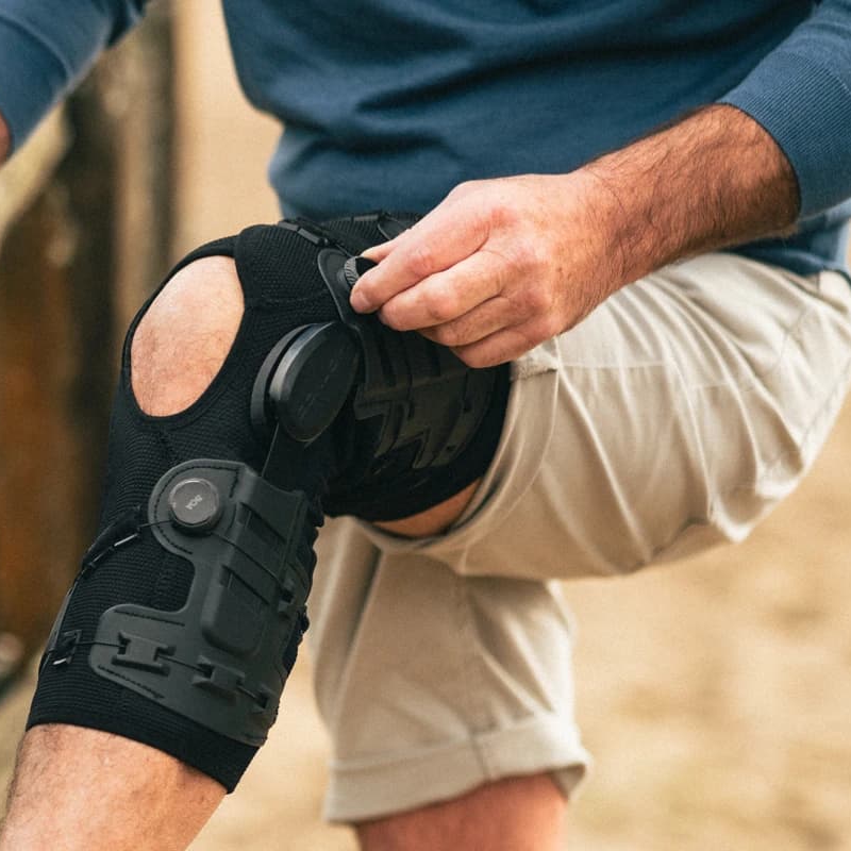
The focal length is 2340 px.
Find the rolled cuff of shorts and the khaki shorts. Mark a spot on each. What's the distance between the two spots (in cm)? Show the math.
Rolled cuff of shorts: at (455, 771), depth ≈ 162.2 cm
Khaki shorts: at (569, 506), depth ≈ 145.8 cm
Offset across the image ≈ 19.8 cm
Depth offset = 162.2 - 145.8 = 16.4 cm
Straight-line distance = sqrt(offset across the image^2 + depth offset^2) = sqrt(19.8^2 + 16.4^2) = 25.7 cm
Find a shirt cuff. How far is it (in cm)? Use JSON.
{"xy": [811, 127], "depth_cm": 139.3}
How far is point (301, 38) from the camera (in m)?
1.627
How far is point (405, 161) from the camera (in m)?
1.559
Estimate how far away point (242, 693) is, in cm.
123.8
